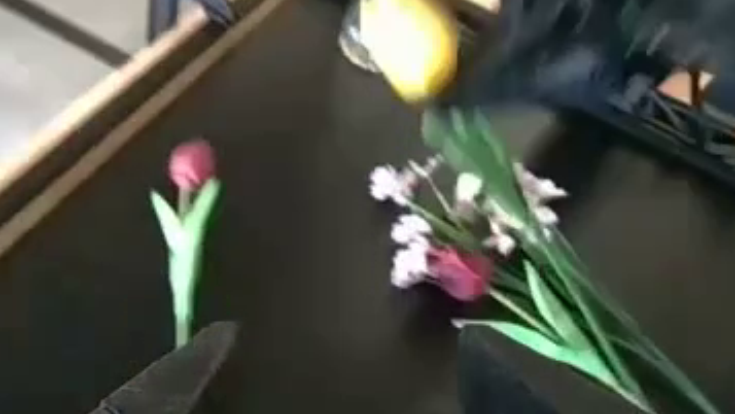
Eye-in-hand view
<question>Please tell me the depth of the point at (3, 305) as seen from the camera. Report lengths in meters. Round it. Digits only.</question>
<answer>0.42</answer>
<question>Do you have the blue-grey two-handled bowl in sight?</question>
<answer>no</answer>
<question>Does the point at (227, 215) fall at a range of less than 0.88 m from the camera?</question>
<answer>yes</answer>
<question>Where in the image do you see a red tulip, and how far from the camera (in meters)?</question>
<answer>(190, 171), 0.50 m</answer>
